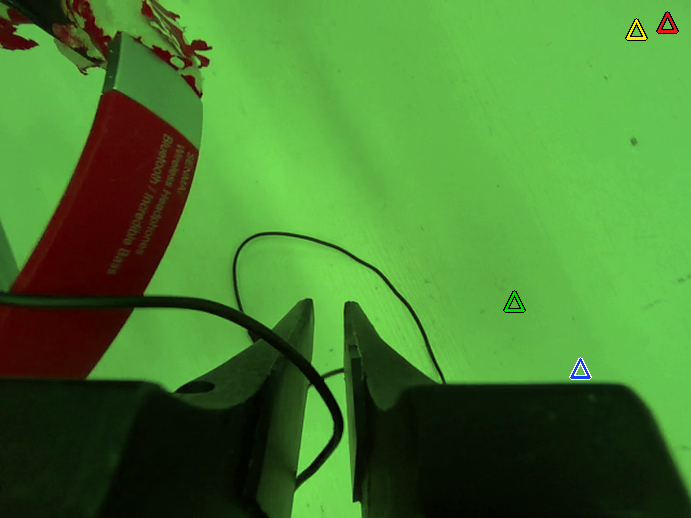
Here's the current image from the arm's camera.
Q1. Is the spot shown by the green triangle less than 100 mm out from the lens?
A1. no

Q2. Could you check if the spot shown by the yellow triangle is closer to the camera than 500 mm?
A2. yes

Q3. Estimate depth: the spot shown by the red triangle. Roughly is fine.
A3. 335 mm

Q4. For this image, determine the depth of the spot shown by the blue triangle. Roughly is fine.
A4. 314 mm

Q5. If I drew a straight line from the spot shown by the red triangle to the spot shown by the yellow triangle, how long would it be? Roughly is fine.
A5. 25 mm

